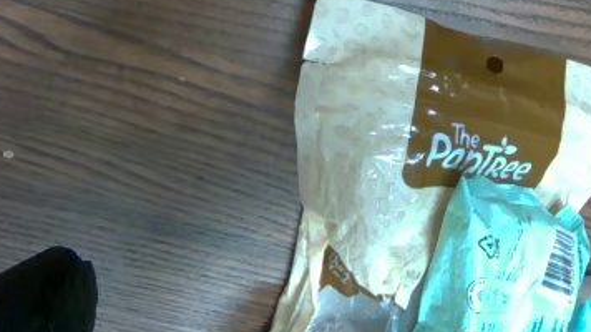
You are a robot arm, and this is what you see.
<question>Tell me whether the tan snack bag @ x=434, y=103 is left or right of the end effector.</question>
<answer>I'm going with right.</answer>
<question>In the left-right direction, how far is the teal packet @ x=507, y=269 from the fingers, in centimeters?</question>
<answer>Probably 6.0 centimeters right.</answer>
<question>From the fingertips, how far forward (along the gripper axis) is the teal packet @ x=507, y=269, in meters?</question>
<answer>About 0.080 meters.</answer>
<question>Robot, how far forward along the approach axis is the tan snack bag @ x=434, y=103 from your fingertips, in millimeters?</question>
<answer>That'd be 107 millimeters.</answer>
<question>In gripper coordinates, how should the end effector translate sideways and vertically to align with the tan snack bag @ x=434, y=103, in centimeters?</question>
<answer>Go 3.2 centimeters right and 2.1 centimeters down.</answer>
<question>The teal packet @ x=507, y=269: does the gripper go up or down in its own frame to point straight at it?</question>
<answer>Move down.</answer>
